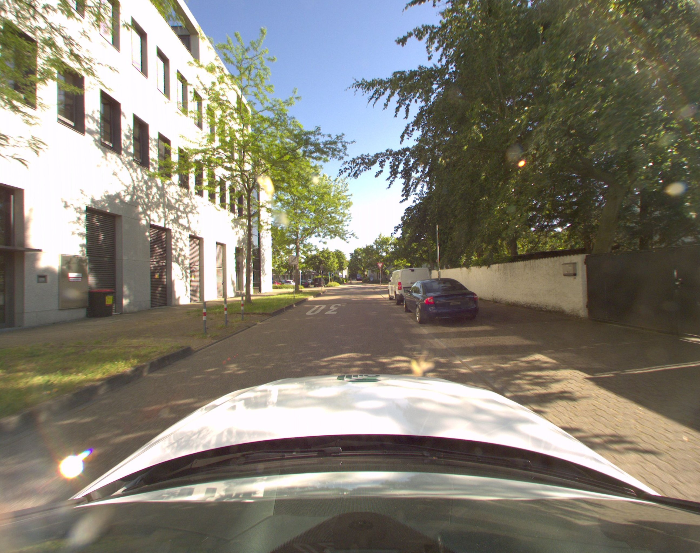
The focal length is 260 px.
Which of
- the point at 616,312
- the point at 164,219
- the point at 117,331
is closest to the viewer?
the point at 616,312

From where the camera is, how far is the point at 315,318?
10.2 m

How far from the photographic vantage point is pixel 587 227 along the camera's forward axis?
9784mm

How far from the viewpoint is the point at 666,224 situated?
8.11 m

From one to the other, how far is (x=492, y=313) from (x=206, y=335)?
30.4 feet

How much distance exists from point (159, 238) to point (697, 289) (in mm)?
19322

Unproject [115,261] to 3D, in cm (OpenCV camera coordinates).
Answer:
(-1043, -58, 1141)

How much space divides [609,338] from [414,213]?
5098 mm

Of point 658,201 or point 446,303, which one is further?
point 658,201

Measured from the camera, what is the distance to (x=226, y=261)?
67.3 feet

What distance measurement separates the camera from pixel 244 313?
36.6ft

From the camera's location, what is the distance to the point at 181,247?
15.3m

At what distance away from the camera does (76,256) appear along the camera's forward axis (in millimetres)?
9597

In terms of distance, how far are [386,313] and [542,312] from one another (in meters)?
5.49

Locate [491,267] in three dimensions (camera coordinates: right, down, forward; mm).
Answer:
(6516, -344, 12496)

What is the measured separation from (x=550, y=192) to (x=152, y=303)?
1674 cm

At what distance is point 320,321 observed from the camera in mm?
9200

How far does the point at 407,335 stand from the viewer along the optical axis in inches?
274

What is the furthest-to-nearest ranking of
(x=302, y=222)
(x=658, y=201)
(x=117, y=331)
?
(x=302, y=222) > (x=658, y=201) > (x=117, y=331)

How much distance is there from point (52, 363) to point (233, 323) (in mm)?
4786

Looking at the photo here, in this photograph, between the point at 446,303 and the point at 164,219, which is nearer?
the point at 446,303

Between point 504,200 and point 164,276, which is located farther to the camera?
point 164,276

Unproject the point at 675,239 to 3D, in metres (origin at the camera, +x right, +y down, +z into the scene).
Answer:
(11.06, -1.22, 9.04)
